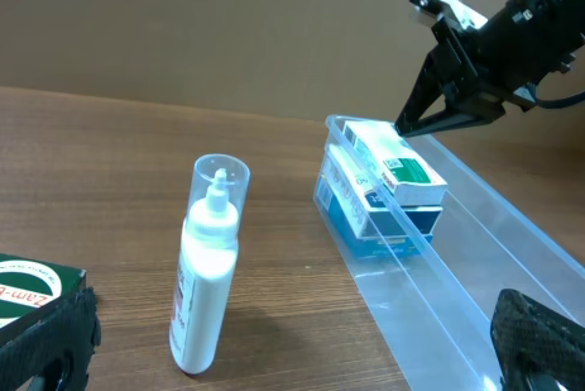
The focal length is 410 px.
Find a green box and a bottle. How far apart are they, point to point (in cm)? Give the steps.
Green box: at (9, 284), depth ≈ 25.3 cm
Bottle: at (209, 252), depth ≈ 21.5 cm
Offset across the image ≈ 13.6 cm
Depth offset = 25.3 - 21.5 = 3.8 cm
Straight-line distance = √(offset across the image² + depth offset²) = √(13.6² + 3.8²) = 14.1 cm
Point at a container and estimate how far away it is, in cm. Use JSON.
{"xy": [430, 291], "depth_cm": 27.2}
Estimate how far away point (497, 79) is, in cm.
30.3
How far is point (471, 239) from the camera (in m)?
0.40
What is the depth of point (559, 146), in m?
0.91
